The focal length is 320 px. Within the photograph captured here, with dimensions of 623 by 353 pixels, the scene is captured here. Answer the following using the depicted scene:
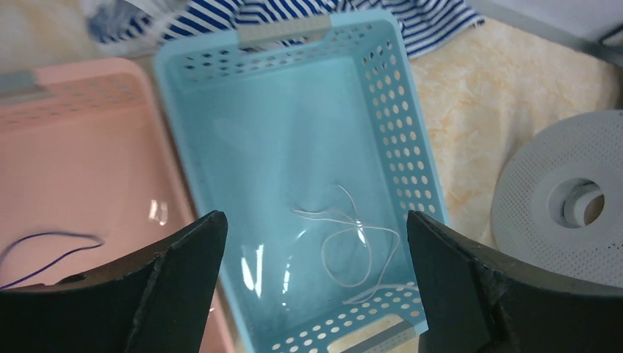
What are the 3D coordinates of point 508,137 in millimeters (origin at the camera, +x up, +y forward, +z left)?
(55, 436, -266)

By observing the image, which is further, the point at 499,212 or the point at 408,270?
the point at 499,212

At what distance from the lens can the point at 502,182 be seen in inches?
16.57

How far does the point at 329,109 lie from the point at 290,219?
0.422ft

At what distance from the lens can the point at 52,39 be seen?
27.6cm

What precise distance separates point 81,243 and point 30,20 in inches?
7.82

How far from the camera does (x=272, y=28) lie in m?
0.253

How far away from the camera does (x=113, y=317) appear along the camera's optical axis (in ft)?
0.215

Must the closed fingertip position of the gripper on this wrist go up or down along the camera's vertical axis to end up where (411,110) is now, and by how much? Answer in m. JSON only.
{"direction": "up", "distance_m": 0.082}

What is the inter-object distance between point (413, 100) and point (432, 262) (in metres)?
0.210

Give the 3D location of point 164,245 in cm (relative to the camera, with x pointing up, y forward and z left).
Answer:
(-2.1, 9.8, 4.7)

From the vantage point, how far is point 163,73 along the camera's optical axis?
0.228m

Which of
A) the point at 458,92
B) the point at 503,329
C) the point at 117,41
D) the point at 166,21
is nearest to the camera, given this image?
the point at 503,329

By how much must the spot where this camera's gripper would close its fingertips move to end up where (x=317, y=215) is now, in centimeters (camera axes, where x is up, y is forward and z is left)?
(-2.3, 20.0, -0.1)

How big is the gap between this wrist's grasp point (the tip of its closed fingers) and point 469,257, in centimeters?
7.4

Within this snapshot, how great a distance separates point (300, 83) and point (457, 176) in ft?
0.763

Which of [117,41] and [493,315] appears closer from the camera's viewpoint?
[493,315]

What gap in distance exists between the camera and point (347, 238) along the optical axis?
0.360m

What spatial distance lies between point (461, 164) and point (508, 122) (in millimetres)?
100

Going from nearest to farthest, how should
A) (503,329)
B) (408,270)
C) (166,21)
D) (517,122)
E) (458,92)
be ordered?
(503,329) < (166,21) < (408,270) < (458,92) < (517,122)

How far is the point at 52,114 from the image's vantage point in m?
0.257

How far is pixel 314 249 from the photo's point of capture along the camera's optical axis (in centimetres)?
34.8

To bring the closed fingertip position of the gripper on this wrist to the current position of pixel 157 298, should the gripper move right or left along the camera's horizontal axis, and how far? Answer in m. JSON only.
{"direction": "left", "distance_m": 0.042}

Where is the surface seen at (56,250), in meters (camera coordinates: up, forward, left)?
(-0.064, 0.275, 0.228)

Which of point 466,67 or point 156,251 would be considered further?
point 466,67

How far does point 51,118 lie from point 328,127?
0.252 meters

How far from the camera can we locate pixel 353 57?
1.176 feet
